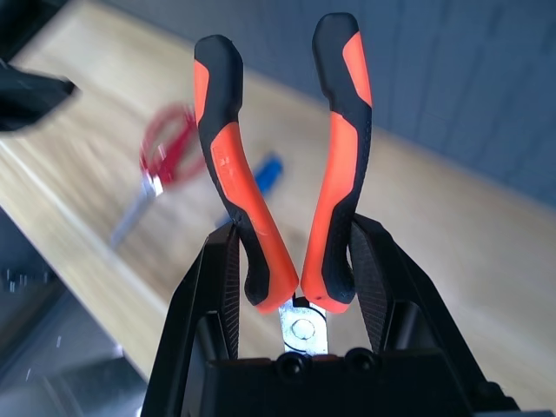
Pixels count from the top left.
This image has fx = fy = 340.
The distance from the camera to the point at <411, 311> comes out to 8.3 centimeters.
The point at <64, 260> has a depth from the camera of 34.0 centimeters.
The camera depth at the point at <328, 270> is 11.9 centimeters.
